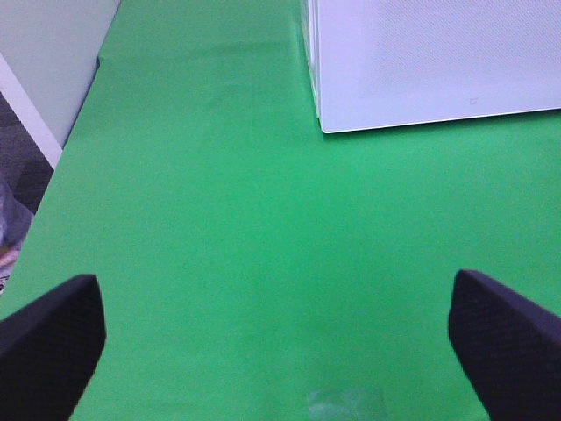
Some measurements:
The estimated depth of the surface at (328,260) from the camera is 39 centimeters.
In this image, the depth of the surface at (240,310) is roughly 37 centimeters.
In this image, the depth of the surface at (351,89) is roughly 45 centimeters.
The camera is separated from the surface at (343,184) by 45 centimeters.
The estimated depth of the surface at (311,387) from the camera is 32 centimeters.
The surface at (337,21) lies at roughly 39 centimeters from the camera.
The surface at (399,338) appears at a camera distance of 34 centimeters.
